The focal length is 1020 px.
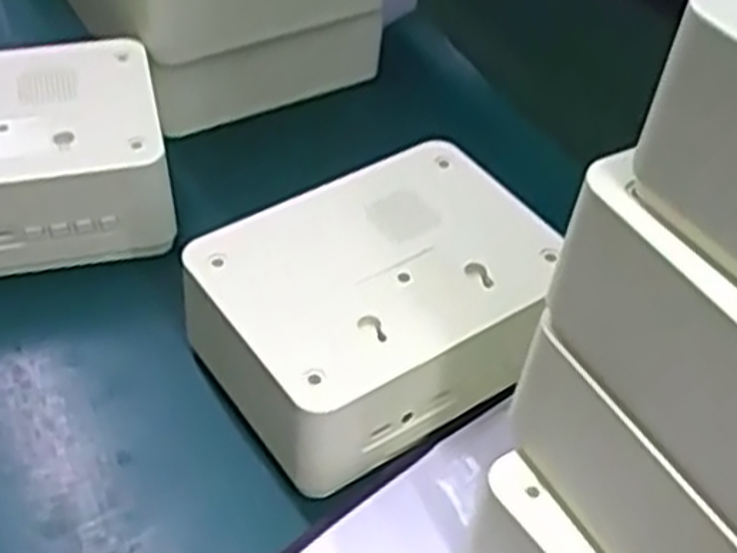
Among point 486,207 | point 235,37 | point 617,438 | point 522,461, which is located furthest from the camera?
point 235,37

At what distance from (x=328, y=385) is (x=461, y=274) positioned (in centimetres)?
7.7

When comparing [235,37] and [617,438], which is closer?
[617,438]

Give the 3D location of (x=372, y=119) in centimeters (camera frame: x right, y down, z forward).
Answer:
(0.3, -9.5, 61.3)

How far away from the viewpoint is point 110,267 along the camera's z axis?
0.476 meters

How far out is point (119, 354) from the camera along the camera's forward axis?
44.7 centimetres

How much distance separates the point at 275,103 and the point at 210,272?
0.190 metres

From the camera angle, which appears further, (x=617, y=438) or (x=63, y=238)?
(x=63, y=238)

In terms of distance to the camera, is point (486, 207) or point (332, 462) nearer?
point (332, 462)

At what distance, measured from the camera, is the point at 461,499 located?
0.400 meters

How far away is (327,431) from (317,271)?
70mm

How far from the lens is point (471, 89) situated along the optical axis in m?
0.645

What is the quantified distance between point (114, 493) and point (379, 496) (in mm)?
103

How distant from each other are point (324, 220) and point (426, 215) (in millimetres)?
43

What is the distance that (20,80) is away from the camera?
498mm

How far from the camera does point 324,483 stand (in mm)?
388

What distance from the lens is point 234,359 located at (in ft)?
1.327

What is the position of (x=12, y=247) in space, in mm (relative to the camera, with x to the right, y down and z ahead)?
(-160, -13, 454)

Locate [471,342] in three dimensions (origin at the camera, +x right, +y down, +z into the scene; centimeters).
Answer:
(3.9, 2.5, 38.6)

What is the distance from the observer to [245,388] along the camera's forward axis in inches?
15.66

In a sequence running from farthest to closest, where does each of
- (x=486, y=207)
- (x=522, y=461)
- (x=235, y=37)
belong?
(x=235, y=37)
(x=486, y=207)
(x=522, y=461)

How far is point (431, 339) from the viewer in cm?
37.8

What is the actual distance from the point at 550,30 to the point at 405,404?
50.1 centimetres
